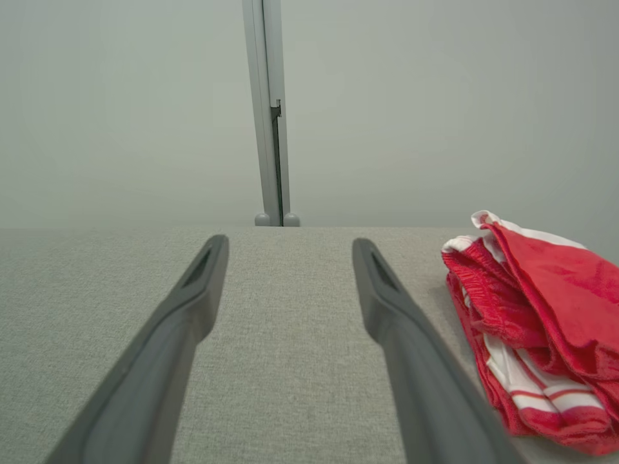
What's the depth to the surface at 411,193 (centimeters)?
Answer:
Maybe 70.4 centimeters.
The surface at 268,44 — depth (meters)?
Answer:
I'd say 0.581 meters.
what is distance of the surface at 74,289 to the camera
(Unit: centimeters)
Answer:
Around 32.7 centimeters.
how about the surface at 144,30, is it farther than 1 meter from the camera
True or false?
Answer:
false
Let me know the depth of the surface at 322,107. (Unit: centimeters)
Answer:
Somewhere near 62.8 centimeters.
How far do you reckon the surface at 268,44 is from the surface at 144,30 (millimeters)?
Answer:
About 244 millimeters.
